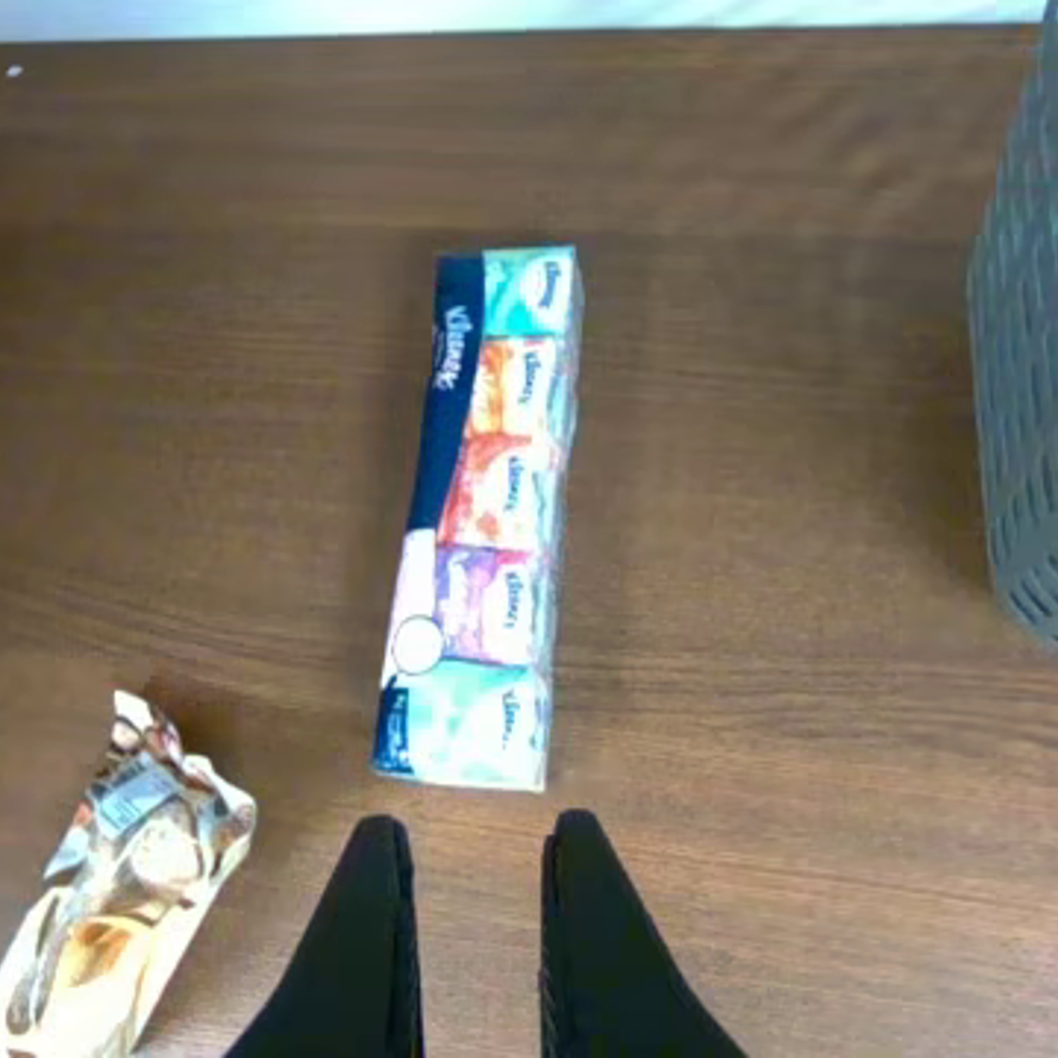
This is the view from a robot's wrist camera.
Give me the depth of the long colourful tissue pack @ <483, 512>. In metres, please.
0.450 metres.
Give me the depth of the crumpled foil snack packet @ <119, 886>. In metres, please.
0.442 metres.
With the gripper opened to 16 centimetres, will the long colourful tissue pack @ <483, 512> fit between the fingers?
Yep.
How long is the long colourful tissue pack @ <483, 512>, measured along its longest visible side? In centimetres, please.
26.6 centimetres.
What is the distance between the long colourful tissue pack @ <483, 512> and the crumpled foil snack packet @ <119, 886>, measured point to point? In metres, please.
0.243 metres.
